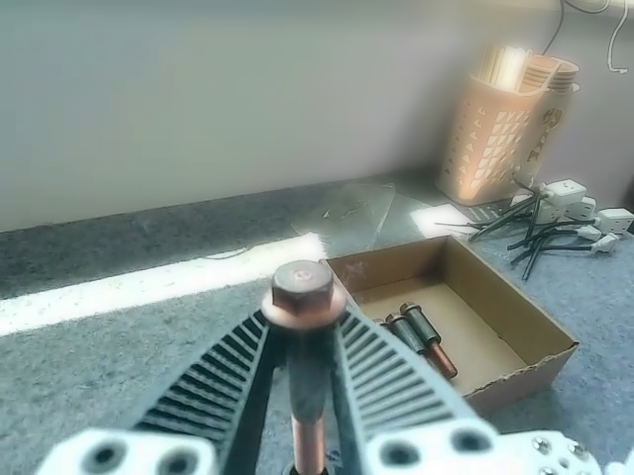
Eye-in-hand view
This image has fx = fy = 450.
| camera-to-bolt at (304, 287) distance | 10.9 centimeters. |
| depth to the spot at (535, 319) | 37.2 centimeters. |
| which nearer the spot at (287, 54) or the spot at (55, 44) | The spot at (55, 44). |
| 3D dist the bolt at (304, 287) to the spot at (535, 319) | 32.6 centimeters. |
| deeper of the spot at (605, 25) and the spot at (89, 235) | The spot at (605, 25). |
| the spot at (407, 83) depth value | 58.9 centimeters. |
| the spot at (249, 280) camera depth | 42.8 centimeters. |
